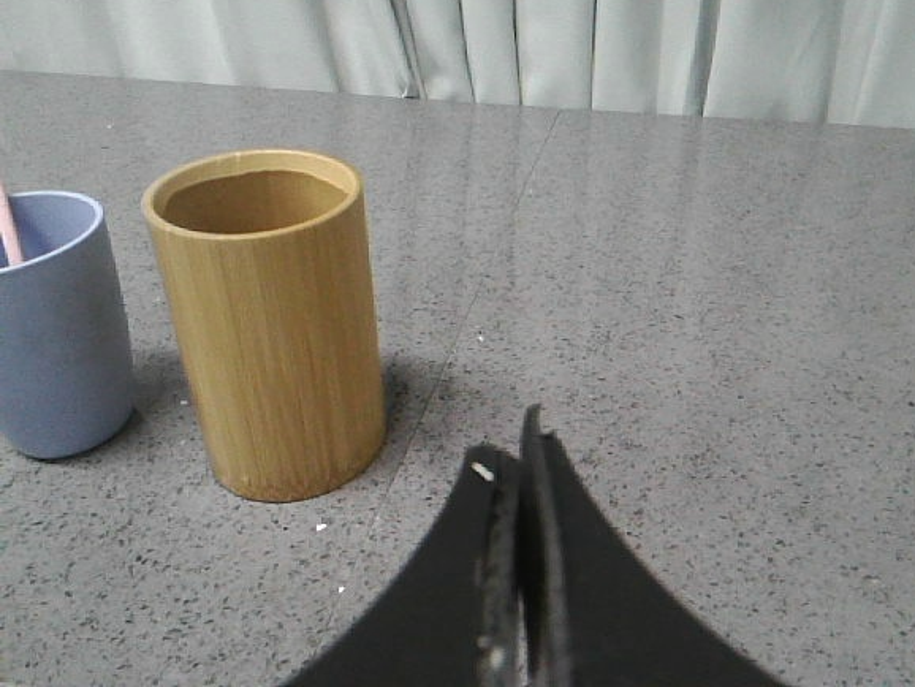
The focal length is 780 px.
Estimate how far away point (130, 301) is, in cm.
47.9
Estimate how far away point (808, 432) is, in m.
0.373
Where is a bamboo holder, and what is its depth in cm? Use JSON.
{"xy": [241, 220], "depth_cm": 34.6}
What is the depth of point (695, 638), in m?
0.067
